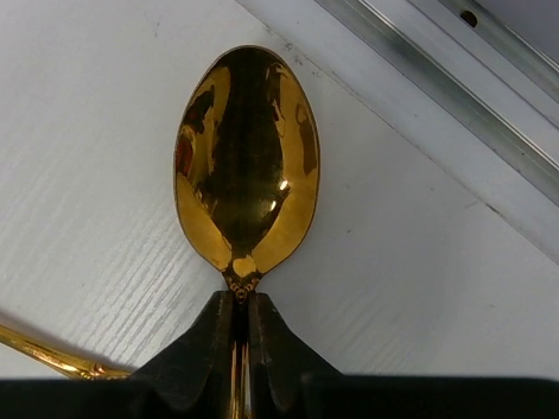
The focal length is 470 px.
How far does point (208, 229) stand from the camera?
5.17 inches

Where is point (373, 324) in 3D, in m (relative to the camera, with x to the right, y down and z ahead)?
(0.030, 0.037, 0.152)

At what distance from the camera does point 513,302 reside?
0.154 meters

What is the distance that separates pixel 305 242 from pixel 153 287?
5.1cm

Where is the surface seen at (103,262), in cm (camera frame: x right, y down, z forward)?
(-5.7, 1.7, 14.8)

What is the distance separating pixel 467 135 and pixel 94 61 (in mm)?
121

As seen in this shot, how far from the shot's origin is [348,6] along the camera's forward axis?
155 mm

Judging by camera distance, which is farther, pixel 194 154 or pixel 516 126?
pixel 516 126

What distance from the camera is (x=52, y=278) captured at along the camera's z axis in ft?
0.483

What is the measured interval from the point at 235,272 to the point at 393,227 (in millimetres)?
53

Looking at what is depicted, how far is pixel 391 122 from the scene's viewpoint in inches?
5.97

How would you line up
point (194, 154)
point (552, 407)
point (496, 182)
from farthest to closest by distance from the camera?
point (496, 182)
point (194, 154)
point (552, 407)

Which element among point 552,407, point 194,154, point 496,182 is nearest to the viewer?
point 552,407

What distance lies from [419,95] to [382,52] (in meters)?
0.018

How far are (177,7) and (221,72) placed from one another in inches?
1.23

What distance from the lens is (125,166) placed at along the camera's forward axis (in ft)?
0.481

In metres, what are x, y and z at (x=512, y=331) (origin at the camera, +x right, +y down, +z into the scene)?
(0.075, 0.040, 0.155)

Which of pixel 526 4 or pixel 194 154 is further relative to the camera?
pixel 526 4

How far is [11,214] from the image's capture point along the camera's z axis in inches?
5.73

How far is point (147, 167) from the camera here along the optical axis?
147 mm

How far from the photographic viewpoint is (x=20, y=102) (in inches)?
5.68
